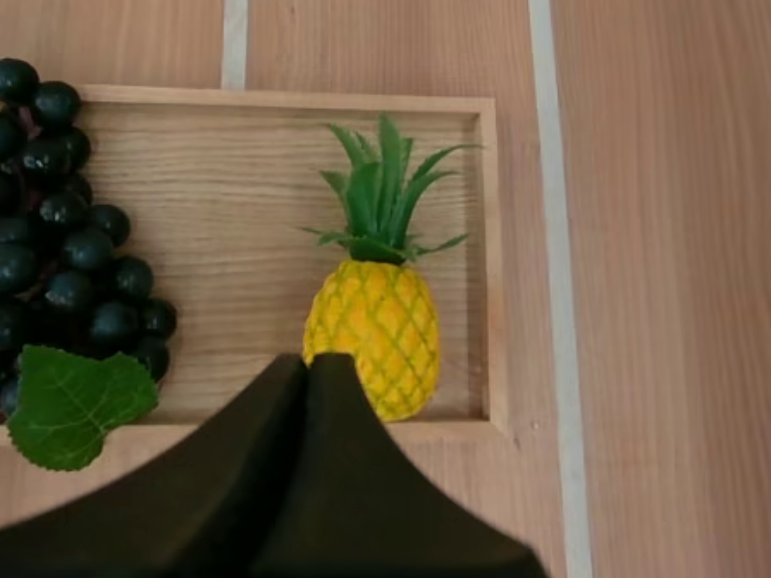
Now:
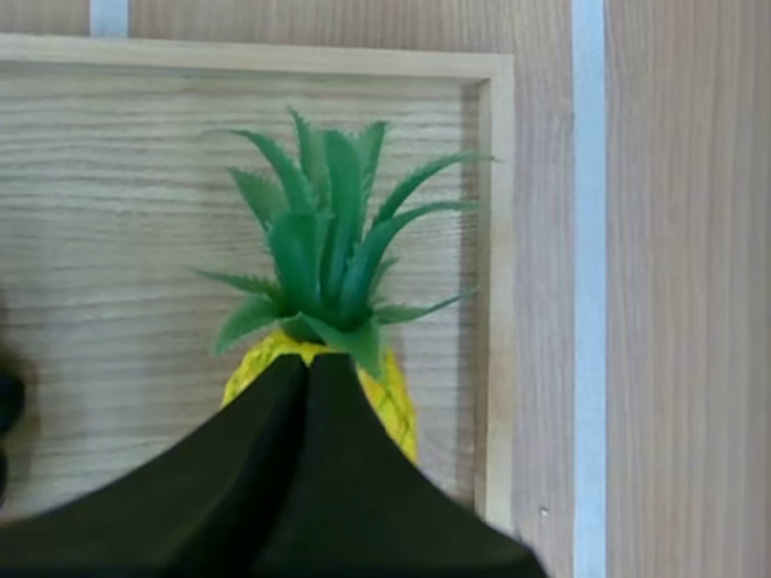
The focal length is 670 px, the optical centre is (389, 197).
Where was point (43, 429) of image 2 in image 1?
[185, 346]
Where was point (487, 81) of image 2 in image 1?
[478, 115]
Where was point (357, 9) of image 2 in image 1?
[392, 77]
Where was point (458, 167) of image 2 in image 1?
[462, 174]
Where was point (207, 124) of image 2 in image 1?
[297, 147]
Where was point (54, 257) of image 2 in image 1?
[195, 231]
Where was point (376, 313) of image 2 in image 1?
[410, 247]
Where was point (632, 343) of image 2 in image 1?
[592, 300]
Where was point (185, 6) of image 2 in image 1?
[281, 76]
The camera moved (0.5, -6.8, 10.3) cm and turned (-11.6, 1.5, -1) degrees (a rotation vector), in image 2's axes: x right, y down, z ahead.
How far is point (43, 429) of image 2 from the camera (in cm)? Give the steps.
Match in image 1: (185, 346)
Lens distortion: small
With the camera's turn undone = (185, 346) rotated by (11.6, -1.5, 1) degrees = (169, 205)
Disparity in y = 205 - 429 = -224 px
Pixels from centre = 205 - 197 = 8 px
Depth = (focal length * move down - pixels from centre * move ahead) / disparity = (670 * (-6.8) - 8 * 10.3) / (-224) = (-4556 - 82.4) / (-224) = -4638.4 / (-224) = 20.7 cm
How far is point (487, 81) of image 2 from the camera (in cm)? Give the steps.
Match in image 1: (478, 115)
Lens distortion: small
With the camera's turn undone = (478, 115) rotated by (11.6, -1.5, 1) degrees = (467, -26)
Disparity in y = -26 - 81 = -107 px
Pixels from centre = -26 - 197 = -223 px
Depth = (focal length * move down - pixels from centre * move ahead) / disparity = (670 * (-6.8) - (-223) * 10.3) / (-107) = (-4556 - (-2296.9)) / (-107) = -2259.1 / (-107) = 21.1 cm
